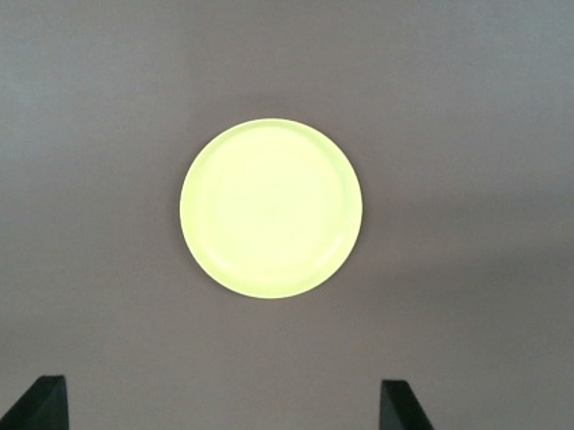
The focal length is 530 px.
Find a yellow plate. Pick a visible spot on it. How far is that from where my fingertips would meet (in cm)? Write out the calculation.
Where the fingertips would meet: pixel (229, 393), depth ≈ 16.4 cm
Yellow plate: pixel (271, 194), depth ≈ 54.6 cm
Ahead = object depth − fingertip depth = 54.6 − 16.4 = 38.2 cm
Right of the fingertips ≈ 1.8 cm
Down from the fingertips ≈ -6.5 cm
Distance = √(ahead² + right² + down²) = √(38.2² + 1.8² + (-6.5)²) = 38.8 cm
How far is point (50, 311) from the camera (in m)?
0.563
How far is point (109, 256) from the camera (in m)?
0.557
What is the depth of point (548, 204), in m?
0.560
